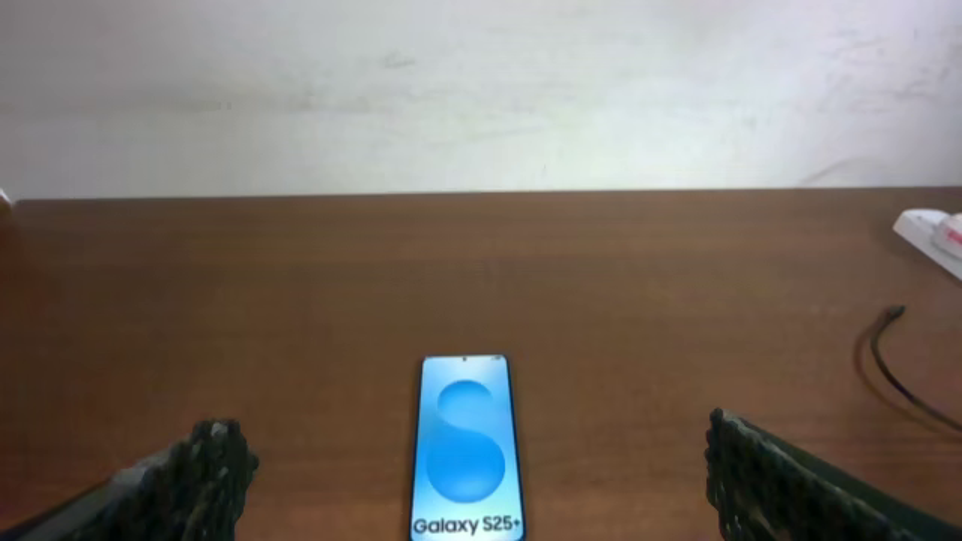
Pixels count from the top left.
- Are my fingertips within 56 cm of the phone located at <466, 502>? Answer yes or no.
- Yes
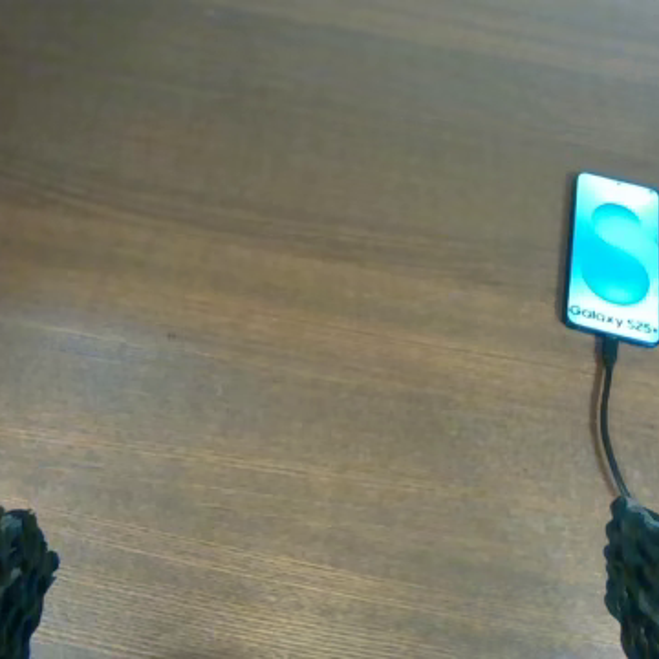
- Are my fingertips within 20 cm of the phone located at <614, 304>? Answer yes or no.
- No
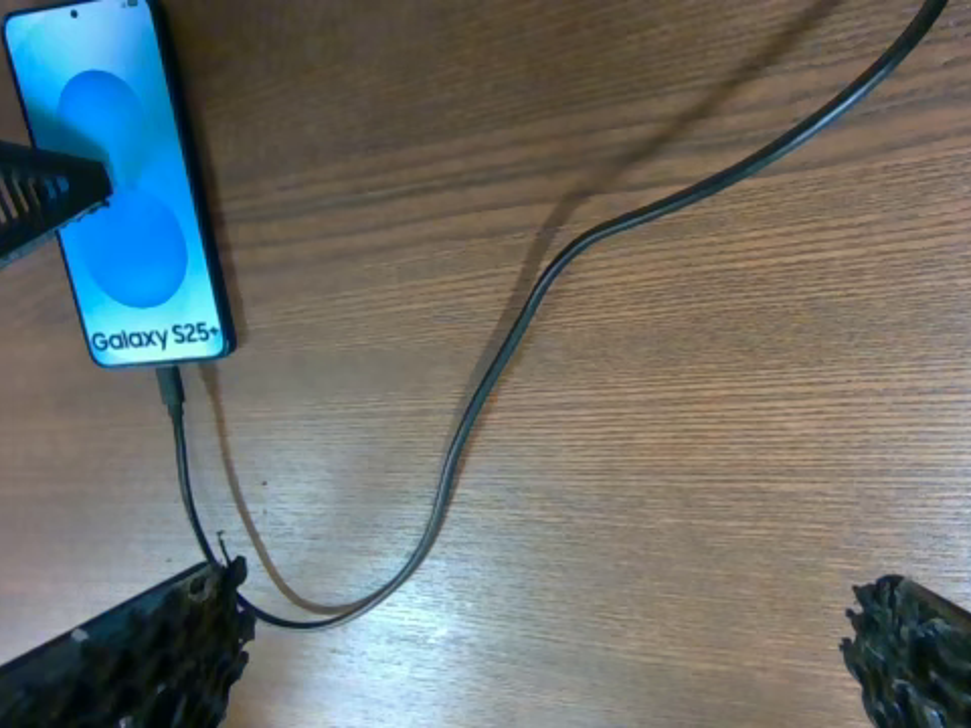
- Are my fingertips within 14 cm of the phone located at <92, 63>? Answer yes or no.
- No
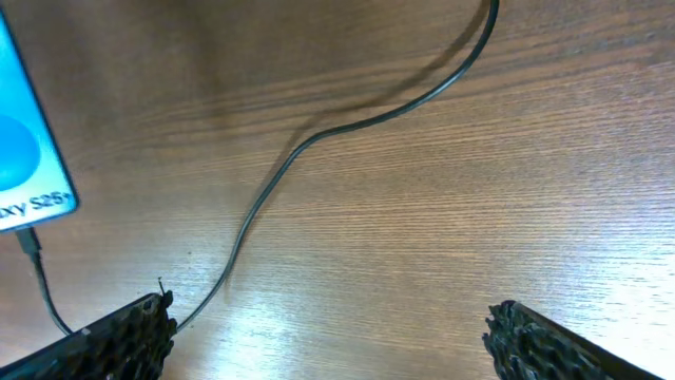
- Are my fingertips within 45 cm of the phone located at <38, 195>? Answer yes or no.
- Yes
